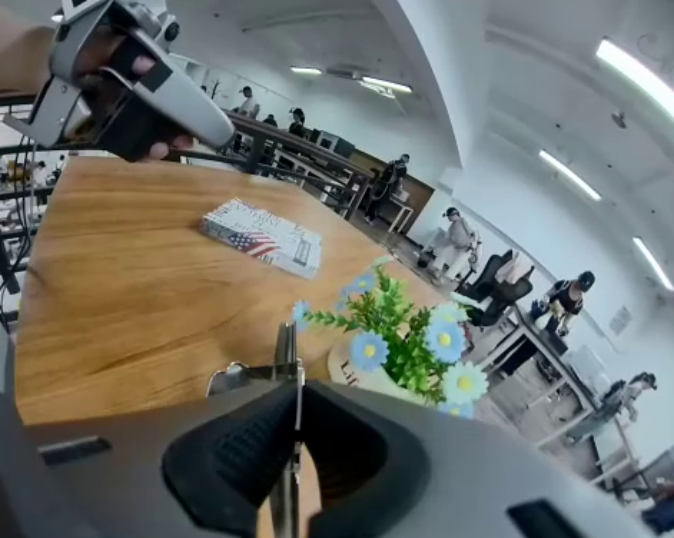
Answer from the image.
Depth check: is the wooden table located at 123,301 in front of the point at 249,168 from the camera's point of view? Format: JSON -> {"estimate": true}
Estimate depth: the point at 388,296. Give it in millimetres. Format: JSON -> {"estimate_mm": 219}
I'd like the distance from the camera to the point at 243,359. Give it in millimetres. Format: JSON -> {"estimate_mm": 228}
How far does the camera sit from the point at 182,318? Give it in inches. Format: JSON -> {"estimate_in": 8.7}
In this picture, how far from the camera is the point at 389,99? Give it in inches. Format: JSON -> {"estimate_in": 173.3}
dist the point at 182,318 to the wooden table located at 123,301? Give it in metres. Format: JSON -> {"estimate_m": 0.080}
